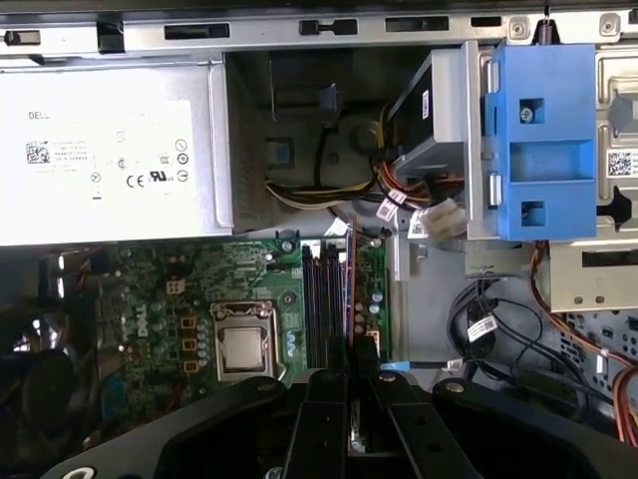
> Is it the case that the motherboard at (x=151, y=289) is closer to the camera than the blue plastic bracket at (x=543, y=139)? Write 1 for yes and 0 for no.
0
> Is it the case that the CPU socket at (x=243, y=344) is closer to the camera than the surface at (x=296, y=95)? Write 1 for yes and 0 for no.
0
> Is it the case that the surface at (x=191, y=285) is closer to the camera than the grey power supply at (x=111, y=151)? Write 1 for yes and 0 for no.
0
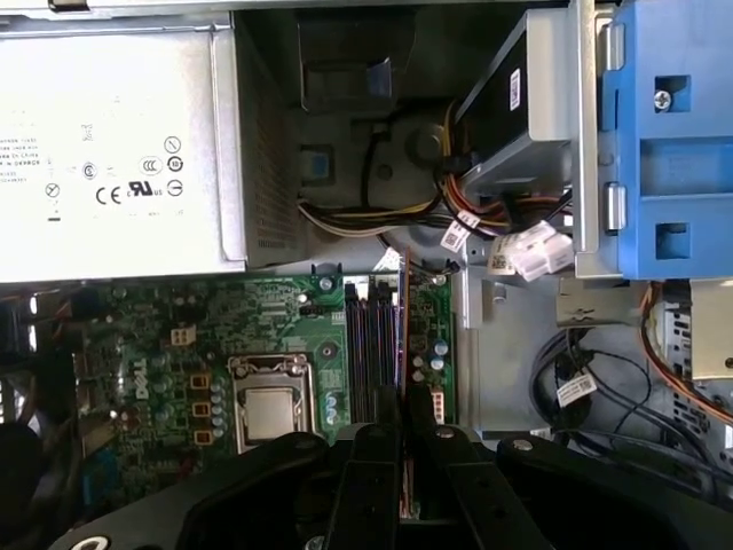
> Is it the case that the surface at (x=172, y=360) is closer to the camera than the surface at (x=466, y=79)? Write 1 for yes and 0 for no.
0
